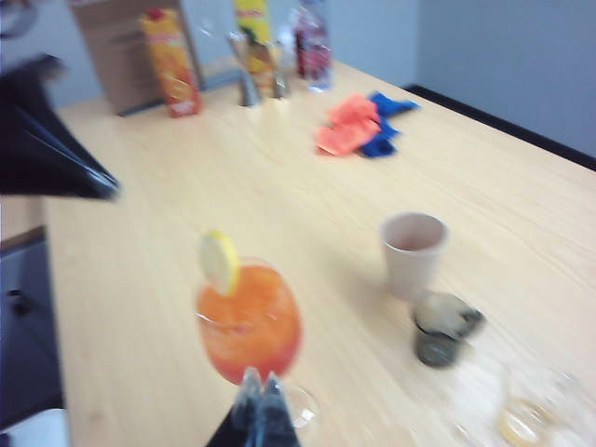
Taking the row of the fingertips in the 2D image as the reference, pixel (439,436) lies below it.
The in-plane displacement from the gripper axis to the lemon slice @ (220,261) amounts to 6 cm left and 10 cm down.
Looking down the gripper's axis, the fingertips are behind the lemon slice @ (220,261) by 19 cm.
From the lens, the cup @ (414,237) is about 52 cm away.
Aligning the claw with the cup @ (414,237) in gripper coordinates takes 14 cm right and 20 cm down.
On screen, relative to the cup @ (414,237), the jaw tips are lower.
